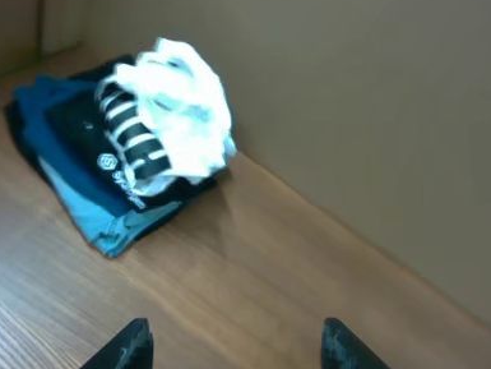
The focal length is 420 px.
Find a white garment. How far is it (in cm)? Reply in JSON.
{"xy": [172, 83], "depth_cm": 56.3}
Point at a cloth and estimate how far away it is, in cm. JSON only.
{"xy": [74, 118], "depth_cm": 58.5}
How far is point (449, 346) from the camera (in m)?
0.746
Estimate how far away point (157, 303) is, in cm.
58.3
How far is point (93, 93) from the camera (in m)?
0.620
